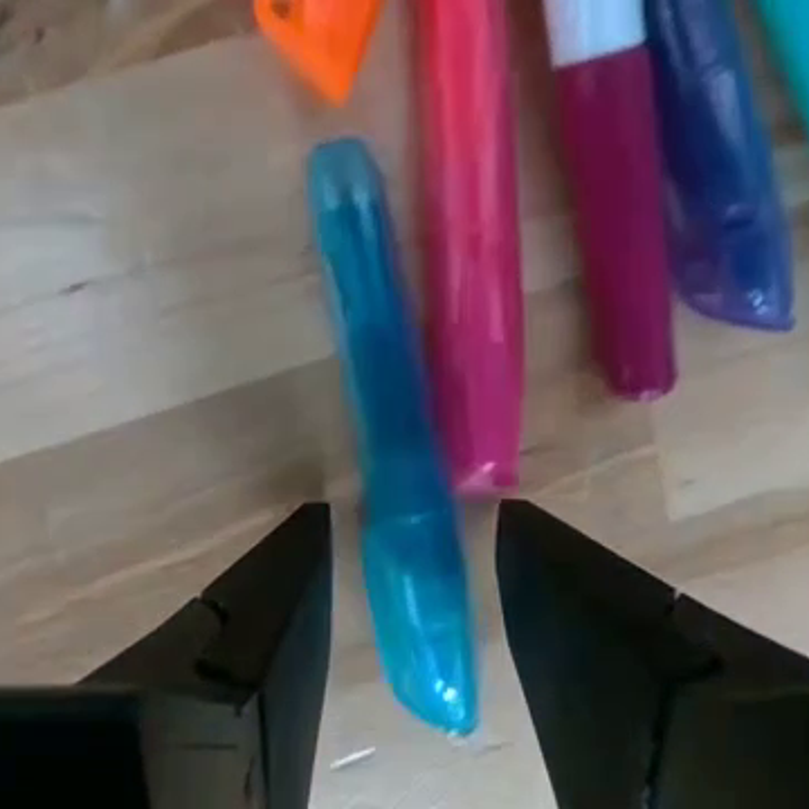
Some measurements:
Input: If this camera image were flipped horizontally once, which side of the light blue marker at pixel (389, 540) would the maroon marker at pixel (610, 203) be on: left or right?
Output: Left.
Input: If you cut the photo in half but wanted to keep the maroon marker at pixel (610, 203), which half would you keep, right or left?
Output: Right.
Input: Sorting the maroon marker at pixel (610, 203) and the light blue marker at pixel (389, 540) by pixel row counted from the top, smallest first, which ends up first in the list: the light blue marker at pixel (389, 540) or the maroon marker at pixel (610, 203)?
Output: The maroon marker.
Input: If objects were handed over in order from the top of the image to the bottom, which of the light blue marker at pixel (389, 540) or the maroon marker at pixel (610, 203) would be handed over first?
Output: The maroon marker.
